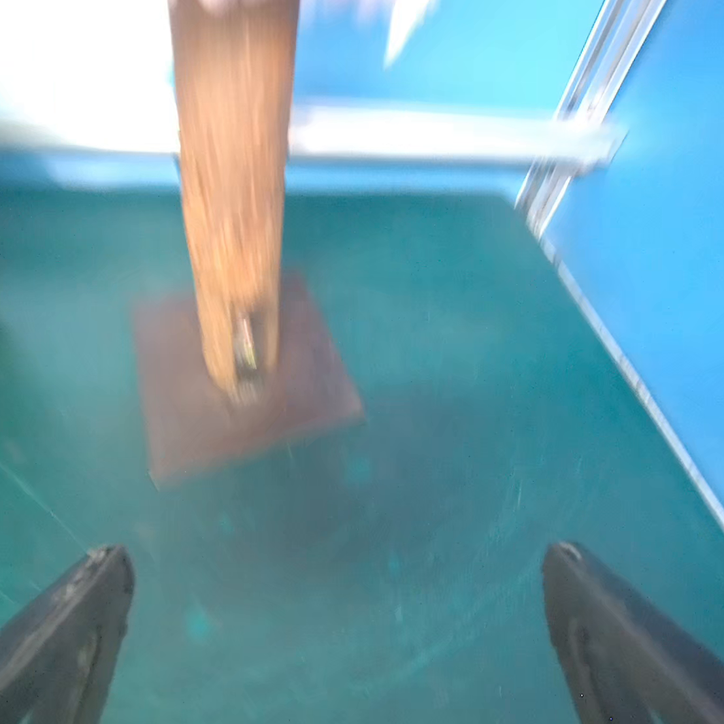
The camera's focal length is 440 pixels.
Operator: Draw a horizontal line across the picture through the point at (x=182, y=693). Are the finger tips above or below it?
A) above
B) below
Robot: A
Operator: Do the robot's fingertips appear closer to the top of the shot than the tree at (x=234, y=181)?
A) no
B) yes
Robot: A
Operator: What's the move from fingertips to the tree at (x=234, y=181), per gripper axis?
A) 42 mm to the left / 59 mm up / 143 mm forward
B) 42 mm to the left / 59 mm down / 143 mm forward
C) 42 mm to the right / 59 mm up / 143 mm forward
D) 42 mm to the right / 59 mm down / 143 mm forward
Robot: A
